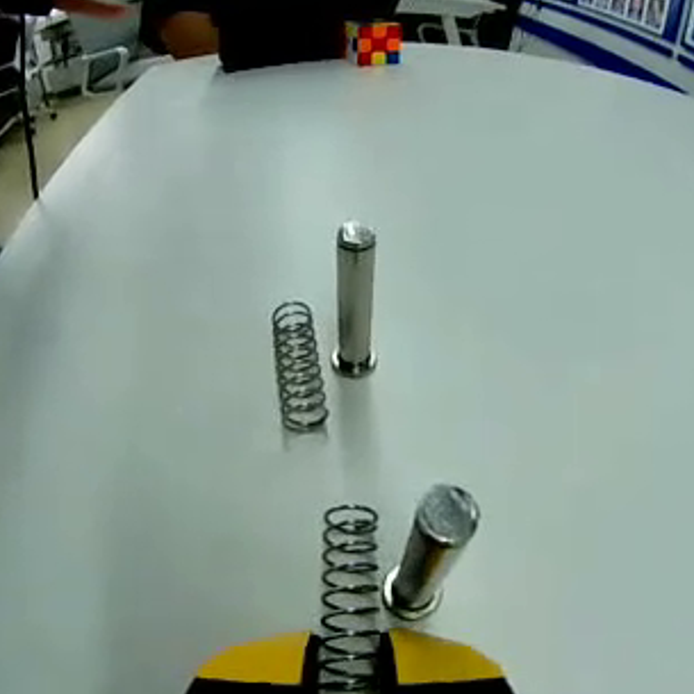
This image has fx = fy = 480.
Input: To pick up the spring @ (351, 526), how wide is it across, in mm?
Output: 16 millimetres
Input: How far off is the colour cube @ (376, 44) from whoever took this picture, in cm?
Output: 44.9 centimetres
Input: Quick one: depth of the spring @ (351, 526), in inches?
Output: 5.5 inches
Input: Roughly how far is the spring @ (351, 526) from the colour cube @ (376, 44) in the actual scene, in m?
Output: 0.560 metres
